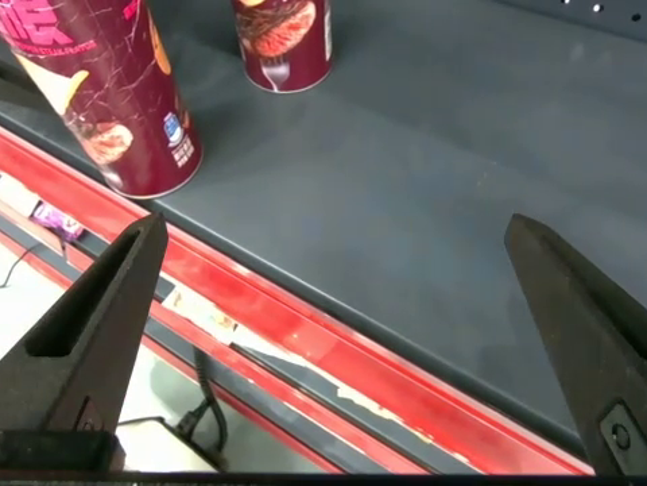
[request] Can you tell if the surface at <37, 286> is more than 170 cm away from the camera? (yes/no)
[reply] No
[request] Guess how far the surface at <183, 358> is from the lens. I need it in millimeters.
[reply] It's roughly 1049 mm from the lens.
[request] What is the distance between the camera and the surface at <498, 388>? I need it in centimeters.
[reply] Estimated at 21.4 cm.
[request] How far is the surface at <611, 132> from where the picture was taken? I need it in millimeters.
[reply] 294 mm, roughly.
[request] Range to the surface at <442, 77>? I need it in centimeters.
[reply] Somewhere near 31.8 cm.
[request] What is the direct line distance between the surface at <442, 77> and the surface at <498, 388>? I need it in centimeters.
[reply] Straight line: 21.3 cm.
